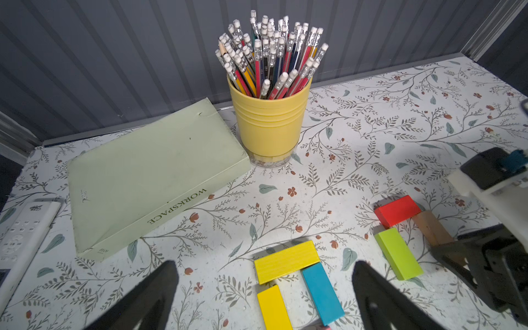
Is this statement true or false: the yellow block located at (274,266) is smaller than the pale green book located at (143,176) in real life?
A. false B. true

B. true

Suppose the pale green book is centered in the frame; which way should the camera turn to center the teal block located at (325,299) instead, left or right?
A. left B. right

B. right

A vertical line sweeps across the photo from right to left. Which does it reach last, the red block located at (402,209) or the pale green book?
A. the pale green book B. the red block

A. the pale green book

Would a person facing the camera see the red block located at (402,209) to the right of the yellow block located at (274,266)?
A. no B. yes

A. no

